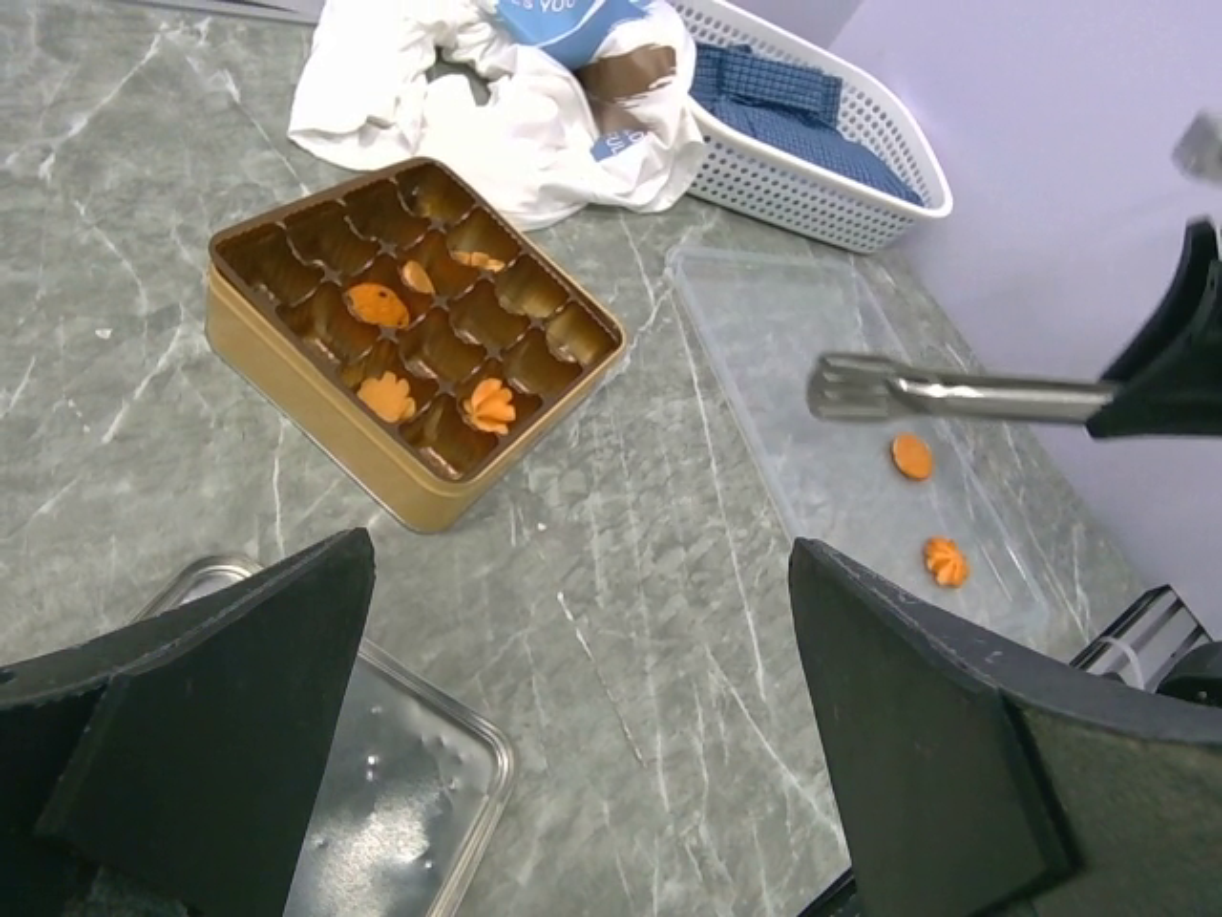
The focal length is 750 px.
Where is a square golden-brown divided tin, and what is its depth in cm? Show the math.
Position in the image: (388, 272)
Edge pixels: (278, 210), (532, 442)
Apparent size = √((532 − 278)² + (442 − 210)²) = 344 px
Real size ≈ 18.3 cm
Depth = focal length × real size ÷ apparent size = 750 × 18.3 ÷ 344 = 39.9 cm
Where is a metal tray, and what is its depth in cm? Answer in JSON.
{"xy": [417, 782], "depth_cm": 35.1}
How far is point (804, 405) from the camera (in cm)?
62.5
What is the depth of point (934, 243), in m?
0.848
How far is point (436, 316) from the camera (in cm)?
42.9
